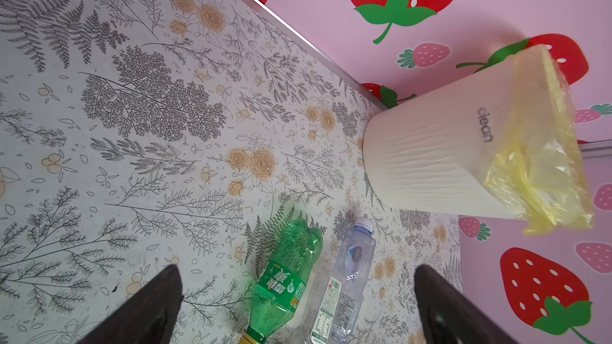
### What's the distance to the white label at (325, 316) from the camera position? Roughly is fine. Say it as you would aloud.
thirty-two centimetres

### What's the distance to the white cap at (363, 222) from the camera position? Roughly is fine. Say it as you would aloud.
forty-four centimetres

### What's the distance to the green-white label at (280, 280) from the camera position? Roughly is fine. Say it as you would aloud.
thirty centimetres

### Quick question, how long is the green-white label at (280, 280)? Roughly is fine. Say it as you would aloud.
five centimetres

